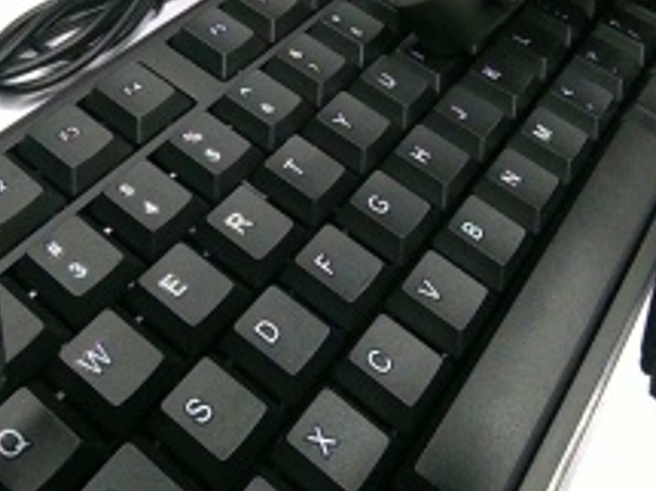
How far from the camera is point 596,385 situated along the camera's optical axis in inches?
5.35

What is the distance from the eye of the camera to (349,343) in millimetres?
128

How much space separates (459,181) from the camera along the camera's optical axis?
0.499 feet

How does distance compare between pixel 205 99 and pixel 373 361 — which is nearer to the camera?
pixel 373 361

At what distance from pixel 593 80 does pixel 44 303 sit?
14.8cm

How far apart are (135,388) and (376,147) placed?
0.250 feet

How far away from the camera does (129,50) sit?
6.10 inches

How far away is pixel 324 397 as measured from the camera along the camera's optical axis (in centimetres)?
11.7

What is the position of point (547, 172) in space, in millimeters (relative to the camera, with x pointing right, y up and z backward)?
(50, 17, -158)

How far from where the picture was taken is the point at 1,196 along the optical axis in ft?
0.400

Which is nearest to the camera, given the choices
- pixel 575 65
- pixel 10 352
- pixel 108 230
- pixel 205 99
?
pixel 10 352

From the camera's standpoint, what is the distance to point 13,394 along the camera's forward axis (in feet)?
0.345

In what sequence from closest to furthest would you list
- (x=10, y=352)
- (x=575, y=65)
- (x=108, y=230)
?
(x=10, y=352), (x=108, y=230), (x=575, y=65)

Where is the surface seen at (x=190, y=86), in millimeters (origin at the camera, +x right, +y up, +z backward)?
(-33, 38, -152)

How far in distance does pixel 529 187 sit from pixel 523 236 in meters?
0.014

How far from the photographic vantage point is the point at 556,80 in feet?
0.578

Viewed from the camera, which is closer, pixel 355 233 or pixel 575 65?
pixel 355 233

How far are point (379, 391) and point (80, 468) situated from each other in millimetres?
52

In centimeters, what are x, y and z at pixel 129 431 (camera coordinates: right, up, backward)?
(-3.3, -3.1, -10.9)

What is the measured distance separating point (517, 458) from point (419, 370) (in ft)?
0.071

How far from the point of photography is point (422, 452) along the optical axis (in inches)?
4.59

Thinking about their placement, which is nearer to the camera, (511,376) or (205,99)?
(511,376)

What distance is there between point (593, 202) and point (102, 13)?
0.132 meters
